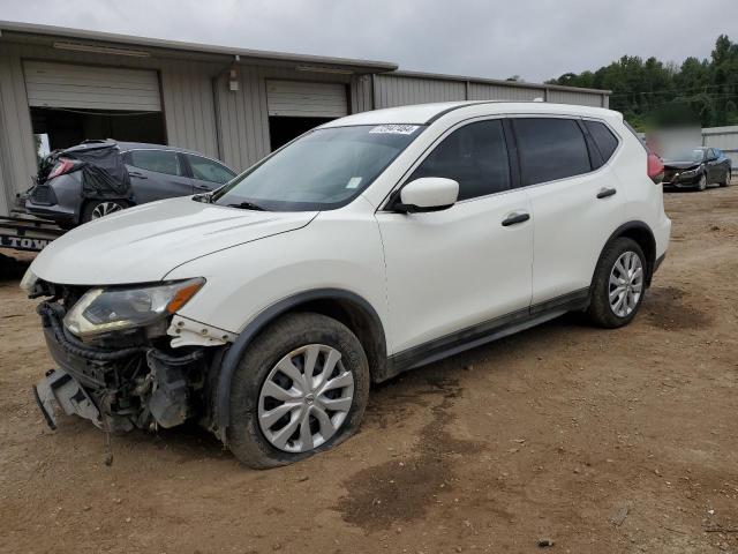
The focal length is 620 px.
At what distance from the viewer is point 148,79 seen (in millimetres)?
12914

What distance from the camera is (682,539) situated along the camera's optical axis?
94.7 inches

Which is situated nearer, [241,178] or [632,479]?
[632,479]

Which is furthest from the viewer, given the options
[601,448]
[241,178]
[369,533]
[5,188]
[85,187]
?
[5,188]

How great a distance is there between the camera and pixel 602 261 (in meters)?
4.71

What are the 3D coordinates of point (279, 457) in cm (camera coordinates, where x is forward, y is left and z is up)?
(295, 43, -86)

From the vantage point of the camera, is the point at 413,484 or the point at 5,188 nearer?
the point at 413,484

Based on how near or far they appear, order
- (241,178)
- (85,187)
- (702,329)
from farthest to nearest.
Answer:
1. (85,187)
2. (702,329)
3. (241,178)

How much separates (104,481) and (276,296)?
1.21 metres

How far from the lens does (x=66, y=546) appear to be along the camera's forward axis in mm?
2463

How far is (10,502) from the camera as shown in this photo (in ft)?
9.14

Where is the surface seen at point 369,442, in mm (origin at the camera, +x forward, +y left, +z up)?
(3215, -3, -864)

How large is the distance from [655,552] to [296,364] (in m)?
1.69

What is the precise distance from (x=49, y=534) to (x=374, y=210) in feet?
6.87

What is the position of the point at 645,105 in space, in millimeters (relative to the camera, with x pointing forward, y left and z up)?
(14812, -6647, 4121)

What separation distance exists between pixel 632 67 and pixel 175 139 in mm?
19269

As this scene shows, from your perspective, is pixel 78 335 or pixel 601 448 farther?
pixel 601 448

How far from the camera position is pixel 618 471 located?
2.91 m

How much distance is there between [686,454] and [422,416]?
1.36 meters

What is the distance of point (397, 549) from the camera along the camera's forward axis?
7.81 ft

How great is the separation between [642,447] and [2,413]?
3.65 m

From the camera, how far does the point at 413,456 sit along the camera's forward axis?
3.07 meters

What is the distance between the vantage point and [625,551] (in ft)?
7.68
